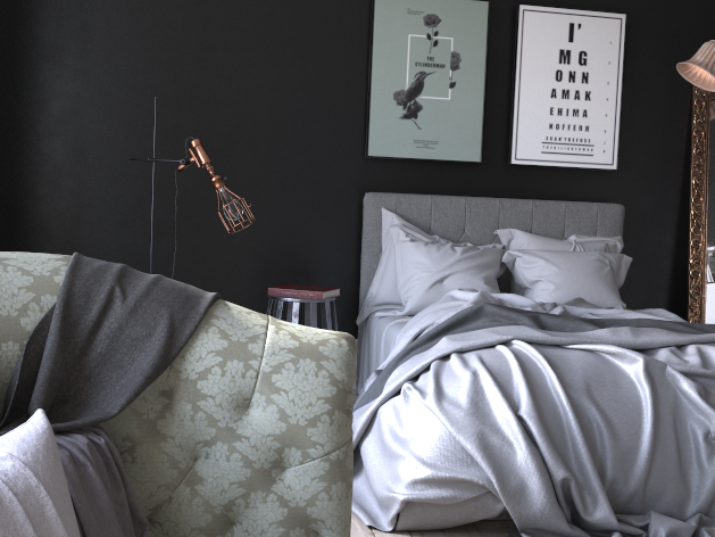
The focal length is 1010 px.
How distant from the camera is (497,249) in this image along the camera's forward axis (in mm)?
6313

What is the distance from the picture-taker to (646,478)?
394cm

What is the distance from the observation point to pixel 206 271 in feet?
21.3

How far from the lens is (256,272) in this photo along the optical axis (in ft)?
21.5

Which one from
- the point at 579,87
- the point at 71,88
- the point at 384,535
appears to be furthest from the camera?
the point at 579,87

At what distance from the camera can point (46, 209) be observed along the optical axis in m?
6.31

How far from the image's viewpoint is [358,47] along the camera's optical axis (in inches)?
256

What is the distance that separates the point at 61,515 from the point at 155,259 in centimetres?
474

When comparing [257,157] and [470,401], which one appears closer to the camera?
[470,401]

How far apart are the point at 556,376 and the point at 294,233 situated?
286 cm

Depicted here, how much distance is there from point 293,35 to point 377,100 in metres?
0.67

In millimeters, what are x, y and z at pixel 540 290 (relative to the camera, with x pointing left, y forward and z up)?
(-1115, 6081, -135)

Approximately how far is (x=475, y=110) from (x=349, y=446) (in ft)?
14.5

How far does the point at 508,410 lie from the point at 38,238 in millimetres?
3582

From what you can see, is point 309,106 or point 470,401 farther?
point 309,106

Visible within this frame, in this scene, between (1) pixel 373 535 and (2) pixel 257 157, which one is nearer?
(1) pixel 373 535

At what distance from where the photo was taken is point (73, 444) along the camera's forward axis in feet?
7.06

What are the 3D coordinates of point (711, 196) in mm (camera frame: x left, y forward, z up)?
(-2464, 6879, 504)

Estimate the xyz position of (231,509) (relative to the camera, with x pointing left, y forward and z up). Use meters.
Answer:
(0.30, 2.45, -0.58)

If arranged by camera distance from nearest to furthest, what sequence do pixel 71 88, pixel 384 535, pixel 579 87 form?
pixel 384 535 < pixel 71 88 < pixel 579 87

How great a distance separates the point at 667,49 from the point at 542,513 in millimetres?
4206

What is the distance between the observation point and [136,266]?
642cm

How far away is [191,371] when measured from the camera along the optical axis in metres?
2.46
